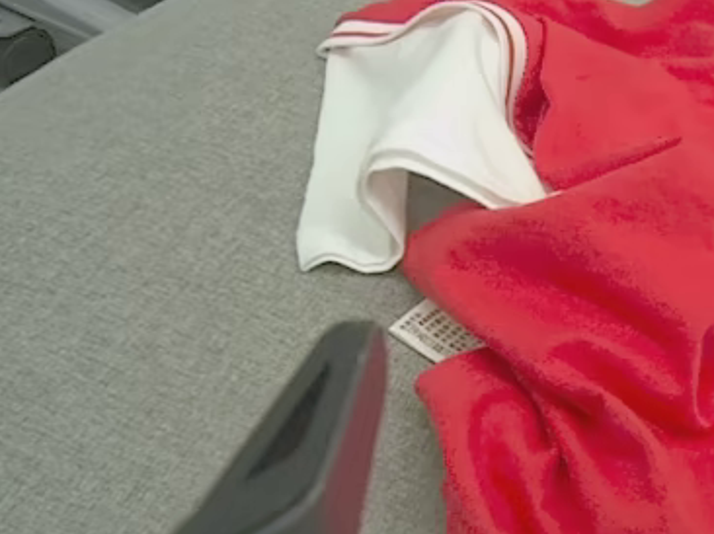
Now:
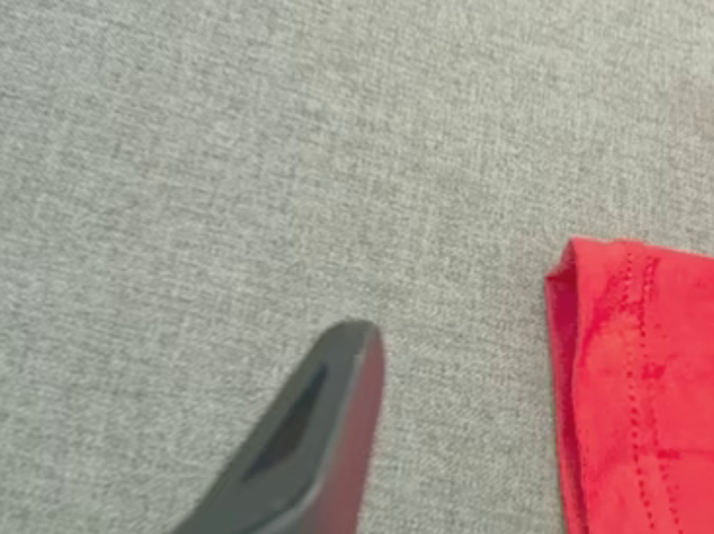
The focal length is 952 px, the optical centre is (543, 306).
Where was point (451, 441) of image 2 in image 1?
out of view
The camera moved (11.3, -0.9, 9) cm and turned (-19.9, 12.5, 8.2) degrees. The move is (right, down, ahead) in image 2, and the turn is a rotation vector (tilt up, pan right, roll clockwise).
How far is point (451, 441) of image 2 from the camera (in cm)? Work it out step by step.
Match in image 1: out of view, so can't triangulate
Depth: about 17.8 cm
